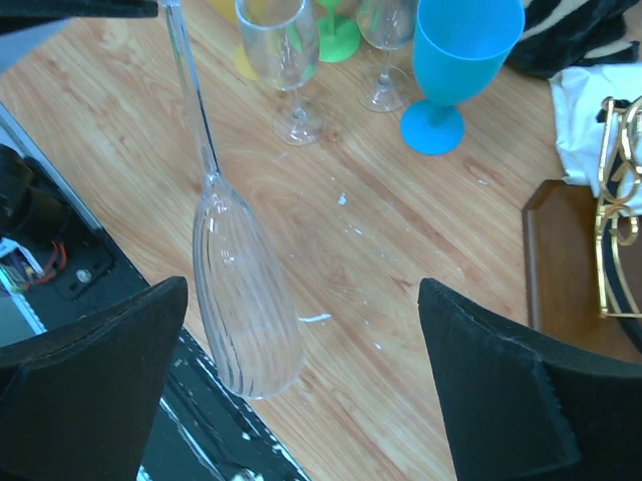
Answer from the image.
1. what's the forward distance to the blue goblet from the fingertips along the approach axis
approximately 29.3 cm
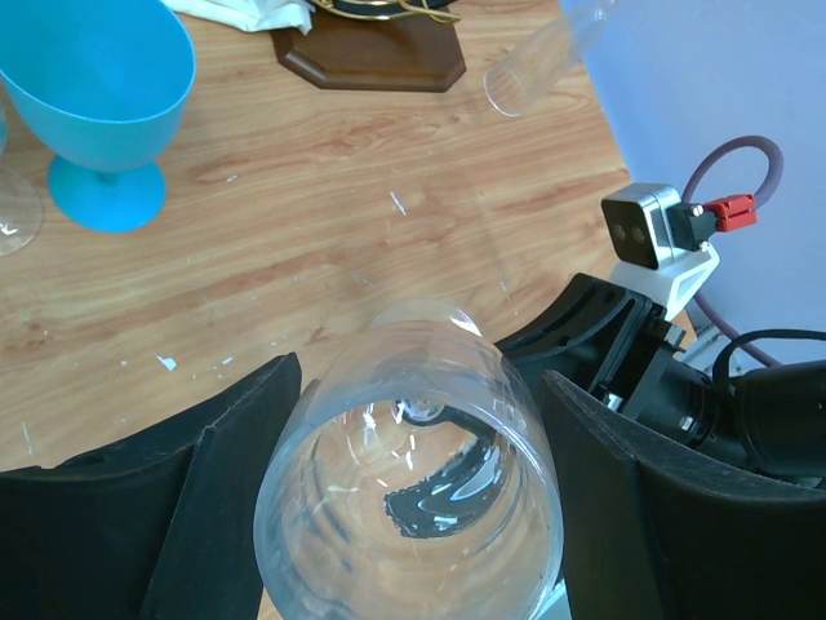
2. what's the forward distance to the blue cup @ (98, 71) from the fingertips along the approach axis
approximately 20.8 cm
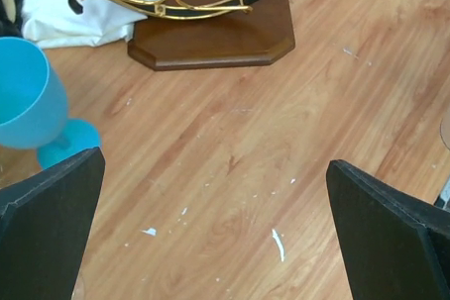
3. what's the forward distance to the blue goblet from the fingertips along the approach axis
approximately 15.8 cm
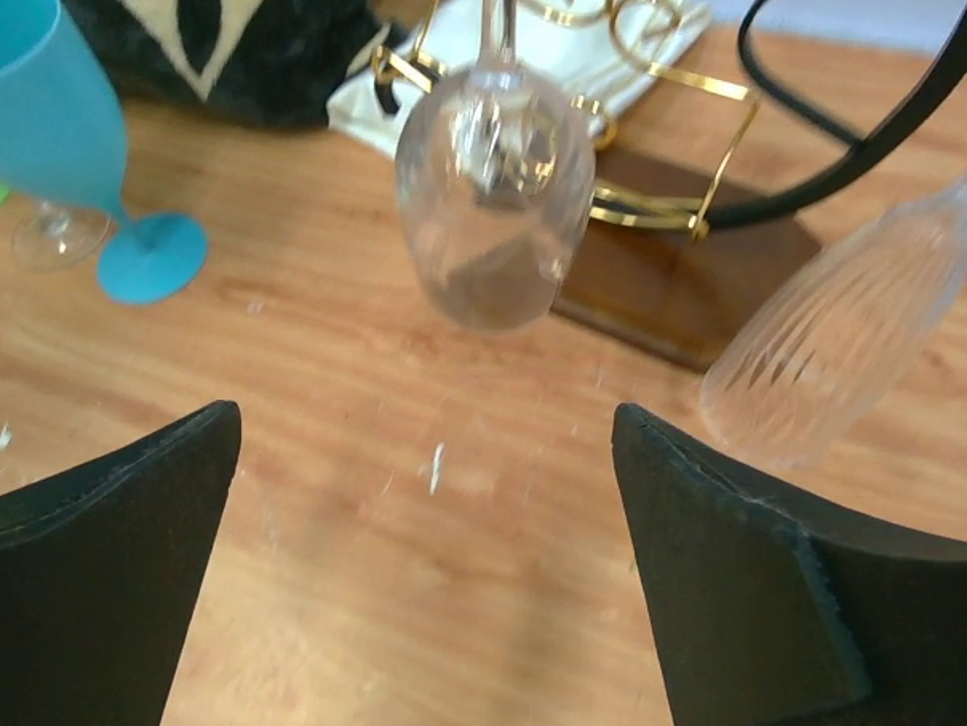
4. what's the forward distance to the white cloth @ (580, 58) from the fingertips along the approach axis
approximately 34.5 cm
